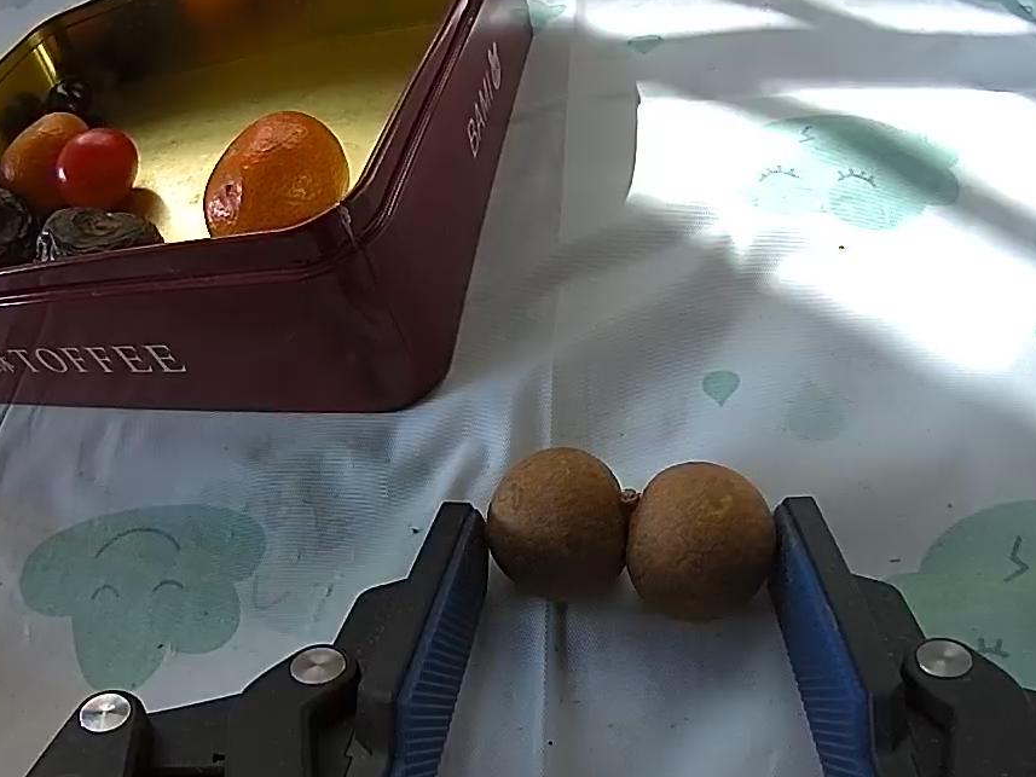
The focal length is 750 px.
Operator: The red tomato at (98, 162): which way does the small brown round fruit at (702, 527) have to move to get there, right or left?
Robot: Left.
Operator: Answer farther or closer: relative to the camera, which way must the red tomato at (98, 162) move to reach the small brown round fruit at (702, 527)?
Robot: Closer.
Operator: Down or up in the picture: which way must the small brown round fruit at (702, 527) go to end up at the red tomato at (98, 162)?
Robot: Up.
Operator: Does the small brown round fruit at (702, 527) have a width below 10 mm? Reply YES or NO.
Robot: NO.
